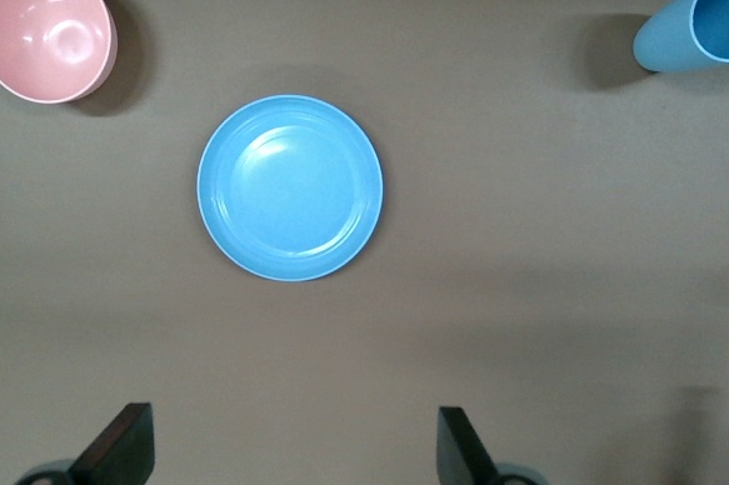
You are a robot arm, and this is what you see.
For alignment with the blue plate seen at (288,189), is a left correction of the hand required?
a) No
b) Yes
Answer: b
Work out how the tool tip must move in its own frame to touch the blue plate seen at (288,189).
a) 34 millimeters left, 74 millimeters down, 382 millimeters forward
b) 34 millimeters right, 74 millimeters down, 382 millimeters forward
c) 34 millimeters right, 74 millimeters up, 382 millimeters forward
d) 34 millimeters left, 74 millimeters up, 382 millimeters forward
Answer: d
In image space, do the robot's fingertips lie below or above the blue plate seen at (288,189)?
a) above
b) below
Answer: b
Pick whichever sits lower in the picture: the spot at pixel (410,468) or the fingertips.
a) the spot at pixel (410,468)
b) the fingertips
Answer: a
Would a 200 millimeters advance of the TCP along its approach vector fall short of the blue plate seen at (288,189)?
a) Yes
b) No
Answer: a
